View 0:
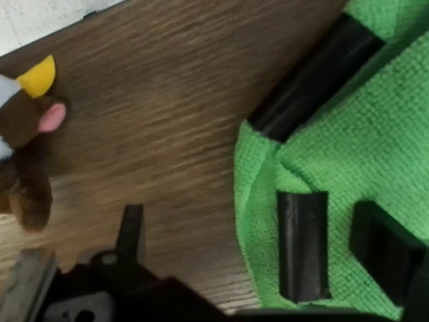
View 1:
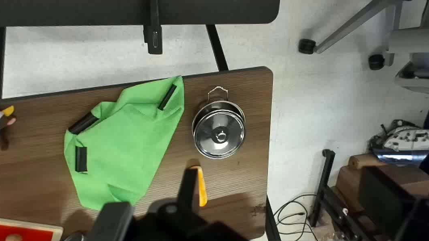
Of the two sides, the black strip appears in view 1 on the left.
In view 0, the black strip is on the right.
